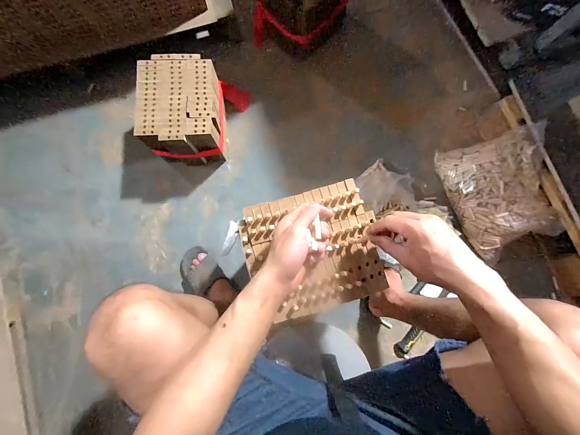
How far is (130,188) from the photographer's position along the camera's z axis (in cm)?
81.4

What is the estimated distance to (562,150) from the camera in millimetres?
676

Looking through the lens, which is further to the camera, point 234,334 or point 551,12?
point 551,12

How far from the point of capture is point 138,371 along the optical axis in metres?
0.292

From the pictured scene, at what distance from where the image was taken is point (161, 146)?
2.371 ft

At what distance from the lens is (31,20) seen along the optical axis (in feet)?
2.179

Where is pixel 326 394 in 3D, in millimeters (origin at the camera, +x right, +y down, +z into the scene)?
(65, 311, 441)

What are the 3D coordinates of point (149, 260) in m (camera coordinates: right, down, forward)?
(-0.435, 0.132, 0.773)

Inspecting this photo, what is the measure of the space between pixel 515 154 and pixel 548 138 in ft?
0.244

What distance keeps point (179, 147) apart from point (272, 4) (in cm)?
51.4

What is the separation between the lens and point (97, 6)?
0.690 m

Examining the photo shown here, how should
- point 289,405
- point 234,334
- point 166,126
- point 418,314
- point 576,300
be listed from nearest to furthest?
point 234,334
point 289,405
point 418,314
point 166,126
point 576,300

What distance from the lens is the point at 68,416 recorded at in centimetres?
68.5

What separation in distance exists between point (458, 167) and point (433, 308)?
1.514 ft

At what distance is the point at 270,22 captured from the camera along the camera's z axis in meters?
0.784

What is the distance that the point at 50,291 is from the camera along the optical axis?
2.472ft

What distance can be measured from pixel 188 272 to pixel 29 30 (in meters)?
0.784

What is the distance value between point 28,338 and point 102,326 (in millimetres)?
721

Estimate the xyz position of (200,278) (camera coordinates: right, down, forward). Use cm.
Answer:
(-26.1, 17.7, 73.0)

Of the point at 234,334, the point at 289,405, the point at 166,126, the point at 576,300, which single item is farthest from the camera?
the point at 576,300

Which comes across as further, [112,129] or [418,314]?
[112,129]

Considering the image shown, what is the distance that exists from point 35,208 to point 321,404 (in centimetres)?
105.8

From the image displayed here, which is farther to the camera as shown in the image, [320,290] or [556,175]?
[556,175]
